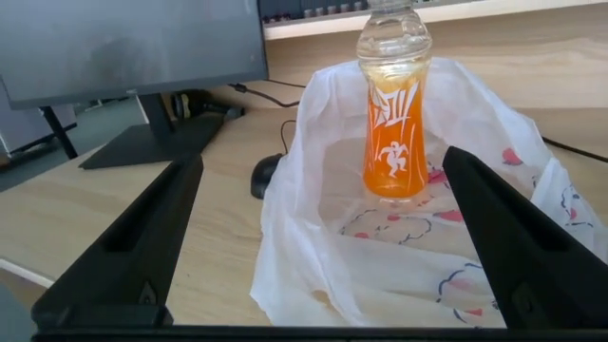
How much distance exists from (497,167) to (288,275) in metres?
0.26

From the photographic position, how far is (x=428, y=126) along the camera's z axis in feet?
1.22

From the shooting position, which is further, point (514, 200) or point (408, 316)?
point (408, 316)

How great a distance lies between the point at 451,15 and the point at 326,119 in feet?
0.70

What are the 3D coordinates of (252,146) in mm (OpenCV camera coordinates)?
(-85, -40, 526)

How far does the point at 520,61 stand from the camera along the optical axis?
1.555ft

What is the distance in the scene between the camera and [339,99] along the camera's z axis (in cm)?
37.4

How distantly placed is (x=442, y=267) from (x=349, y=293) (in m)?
0.09

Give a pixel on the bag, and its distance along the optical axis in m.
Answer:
(313, 256), 0.230 m

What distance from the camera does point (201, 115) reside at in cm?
69.9

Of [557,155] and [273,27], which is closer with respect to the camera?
[557,155]

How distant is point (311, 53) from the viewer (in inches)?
22.77

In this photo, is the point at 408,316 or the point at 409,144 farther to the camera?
the point at 409,144

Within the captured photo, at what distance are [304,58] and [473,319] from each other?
0.51 metres

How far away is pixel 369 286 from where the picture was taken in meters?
0.24

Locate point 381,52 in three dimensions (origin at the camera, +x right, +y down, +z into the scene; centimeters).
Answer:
(6.5, -9.8, 25.8)

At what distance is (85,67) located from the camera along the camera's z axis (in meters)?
0.54

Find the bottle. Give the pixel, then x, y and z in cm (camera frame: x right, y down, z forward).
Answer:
(394, 133), at (8.4, -3.4, 28.6)

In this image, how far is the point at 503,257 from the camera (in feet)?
0.28
